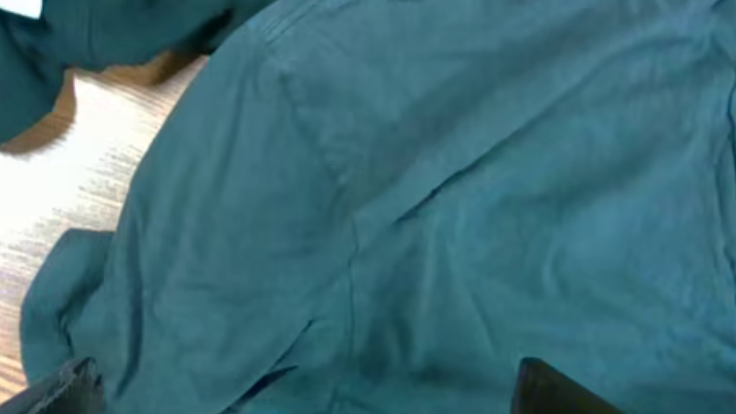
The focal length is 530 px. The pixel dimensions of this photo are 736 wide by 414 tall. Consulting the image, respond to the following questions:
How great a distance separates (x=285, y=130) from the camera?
0.961ft

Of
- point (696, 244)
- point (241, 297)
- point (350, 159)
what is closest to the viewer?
point (241, 297)

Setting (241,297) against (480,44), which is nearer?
(241,297)

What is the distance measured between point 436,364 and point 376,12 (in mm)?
214

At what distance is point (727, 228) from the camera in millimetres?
393

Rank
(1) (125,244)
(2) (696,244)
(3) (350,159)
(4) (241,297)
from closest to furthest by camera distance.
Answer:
(1) (125,244) < (4) (241,297) < (3) (350,159) < (2) (696,244)

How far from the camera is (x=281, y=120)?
292 mm

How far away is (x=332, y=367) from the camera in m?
0.307

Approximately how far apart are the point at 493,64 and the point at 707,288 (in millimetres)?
218

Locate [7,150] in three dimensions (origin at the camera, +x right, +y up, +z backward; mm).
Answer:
(-184, 29, -250)

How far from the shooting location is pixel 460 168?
0.327 m

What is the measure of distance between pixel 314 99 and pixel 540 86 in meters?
0.147

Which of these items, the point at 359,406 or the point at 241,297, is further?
the point at 359,406

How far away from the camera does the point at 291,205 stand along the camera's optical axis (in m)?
0.295

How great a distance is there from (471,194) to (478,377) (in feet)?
0.368

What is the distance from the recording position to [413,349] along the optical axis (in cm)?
32.2

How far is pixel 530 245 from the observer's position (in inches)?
13.69

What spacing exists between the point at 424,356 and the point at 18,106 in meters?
0.257

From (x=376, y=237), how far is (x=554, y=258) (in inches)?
4.79

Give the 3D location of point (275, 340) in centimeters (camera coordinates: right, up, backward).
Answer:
(-5.2, -7.4, -29.0)

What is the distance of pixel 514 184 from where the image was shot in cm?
34.2

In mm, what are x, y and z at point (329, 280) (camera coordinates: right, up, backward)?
(-23, -42, -306)

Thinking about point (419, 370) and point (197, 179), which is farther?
point (419, 370)
